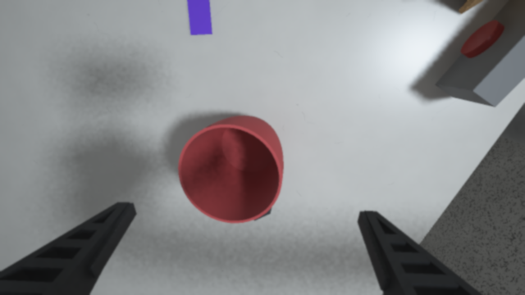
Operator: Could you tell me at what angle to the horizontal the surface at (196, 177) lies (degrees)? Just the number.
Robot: 87
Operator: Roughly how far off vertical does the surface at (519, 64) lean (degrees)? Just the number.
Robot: 90
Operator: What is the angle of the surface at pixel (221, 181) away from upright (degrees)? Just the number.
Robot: 8
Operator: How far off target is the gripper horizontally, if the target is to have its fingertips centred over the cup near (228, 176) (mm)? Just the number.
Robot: 54
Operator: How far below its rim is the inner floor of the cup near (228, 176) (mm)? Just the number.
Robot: 97
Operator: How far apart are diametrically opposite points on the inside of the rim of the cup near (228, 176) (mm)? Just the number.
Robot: 91
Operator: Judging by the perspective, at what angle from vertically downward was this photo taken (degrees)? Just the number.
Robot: 19
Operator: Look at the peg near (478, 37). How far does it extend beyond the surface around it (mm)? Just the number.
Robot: 7
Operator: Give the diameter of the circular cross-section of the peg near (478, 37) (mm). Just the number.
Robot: 35
